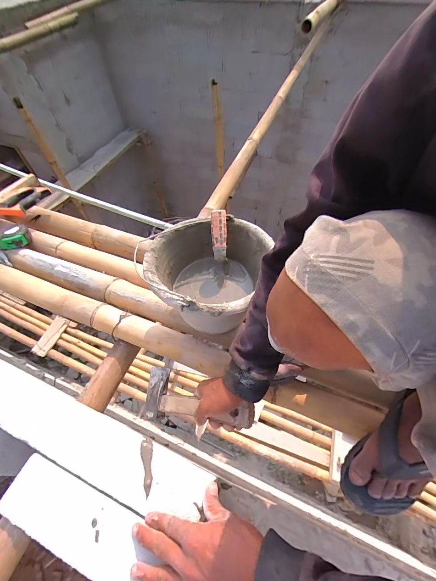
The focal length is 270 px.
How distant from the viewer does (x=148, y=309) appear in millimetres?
630

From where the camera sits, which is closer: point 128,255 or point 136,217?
point 128,255

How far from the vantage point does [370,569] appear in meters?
0.441

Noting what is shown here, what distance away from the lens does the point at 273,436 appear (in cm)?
178.9

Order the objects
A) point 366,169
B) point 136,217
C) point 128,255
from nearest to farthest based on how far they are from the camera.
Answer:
1. point 366,169
2. point 128,255
3. point 136,217

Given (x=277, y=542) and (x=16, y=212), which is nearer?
(x=277, y=542)

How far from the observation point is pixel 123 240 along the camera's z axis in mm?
764

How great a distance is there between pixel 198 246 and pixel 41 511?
49.7 centimetres

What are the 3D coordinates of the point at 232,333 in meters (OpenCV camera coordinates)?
(0.032, 0.093, 0.571)

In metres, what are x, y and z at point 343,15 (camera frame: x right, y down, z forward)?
(0.895, -1.951, 1.888)

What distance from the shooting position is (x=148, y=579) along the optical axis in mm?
299

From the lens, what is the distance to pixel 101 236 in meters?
0.780

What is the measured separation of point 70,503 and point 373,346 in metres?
0.438

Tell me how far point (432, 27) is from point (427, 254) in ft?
0.364

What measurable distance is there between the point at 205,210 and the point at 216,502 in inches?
31.54

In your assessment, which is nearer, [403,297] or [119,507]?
[403,297]

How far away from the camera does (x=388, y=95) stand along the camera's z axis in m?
0.154

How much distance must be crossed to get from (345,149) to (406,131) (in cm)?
4.3

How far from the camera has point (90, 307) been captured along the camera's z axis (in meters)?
0.634

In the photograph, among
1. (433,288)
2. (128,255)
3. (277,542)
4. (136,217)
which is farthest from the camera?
(136,217)

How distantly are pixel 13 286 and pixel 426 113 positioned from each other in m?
0.853

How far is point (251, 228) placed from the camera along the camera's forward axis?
54.8 centimetres

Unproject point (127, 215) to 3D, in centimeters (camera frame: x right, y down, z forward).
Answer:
(-31.1, -26.1, 91.8)
